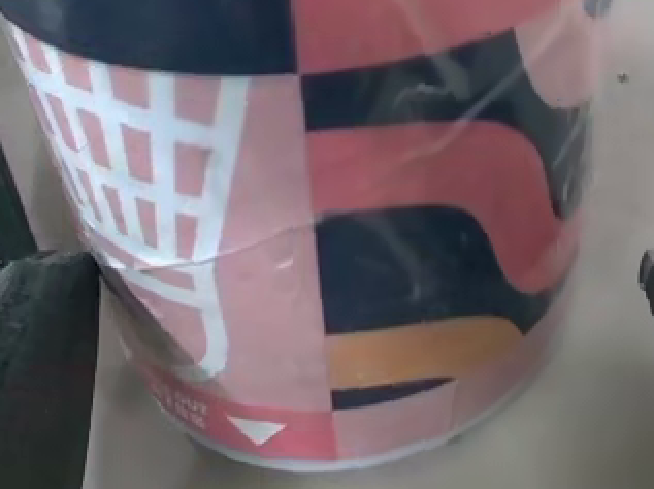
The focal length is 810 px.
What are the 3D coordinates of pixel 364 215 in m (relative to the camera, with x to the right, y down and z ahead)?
(0.003, -0.003, 0.075)

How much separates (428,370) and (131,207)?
0.037 meters

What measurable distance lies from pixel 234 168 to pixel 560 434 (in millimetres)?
53

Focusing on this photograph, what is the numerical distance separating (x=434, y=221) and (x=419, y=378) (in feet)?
0.075

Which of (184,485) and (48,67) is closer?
(48,67)

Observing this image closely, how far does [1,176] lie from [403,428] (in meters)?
0.071

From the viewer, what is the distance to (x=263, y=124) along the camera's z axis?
68mm

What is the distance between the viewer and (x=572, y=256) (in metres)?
0.101

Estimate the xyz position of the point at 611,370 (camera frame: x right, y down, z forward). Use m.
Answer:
(0.035, 0.015, 0.102)

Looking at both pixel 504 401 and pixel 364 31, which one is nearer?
pixel 364 31

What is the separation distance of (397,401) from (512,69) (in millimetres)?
41

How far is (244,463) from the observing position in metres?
0.101

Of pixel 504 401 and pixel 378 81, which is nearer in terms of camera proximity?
pixel 378 81

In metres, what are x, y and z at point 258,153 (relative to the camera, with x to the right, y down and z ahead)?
(-0.006, -0.008, 0.070)

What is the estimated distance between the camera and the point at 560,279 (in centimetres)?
10.0

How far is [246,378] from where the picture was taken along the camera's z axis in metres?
0.091

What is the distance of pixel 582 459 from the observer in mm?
95

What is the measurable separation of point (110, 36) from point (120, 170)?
0.046ft

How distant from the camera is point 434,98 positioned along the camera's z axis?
70 mm

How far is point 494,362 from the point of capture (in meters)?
0.097

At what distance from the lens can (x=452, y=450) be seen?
0.322 ft
